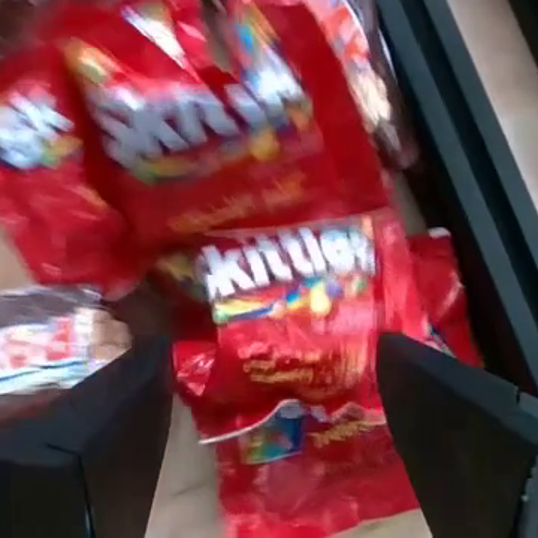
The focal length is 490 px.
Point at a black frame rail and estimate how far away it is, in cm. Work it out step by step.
Pixel: (493, 223)
Endpoints: (454, 235), (532, 203)
Apparent size = sqrt((532 - 454)^2 + (235 - 203)^2) = 84 px
Real size ≈ 2.1 cm
Depth = focal length * real size / apparent size = 490 * 2.1 / 84 = 12.2 cm
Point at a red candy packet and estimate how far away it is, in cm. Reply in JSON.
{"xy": [6, 112], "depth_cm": 12.5}
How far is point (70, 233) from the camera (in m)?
0.13
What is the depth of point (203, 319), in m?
0.12
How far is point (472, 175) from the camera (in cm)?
12.8
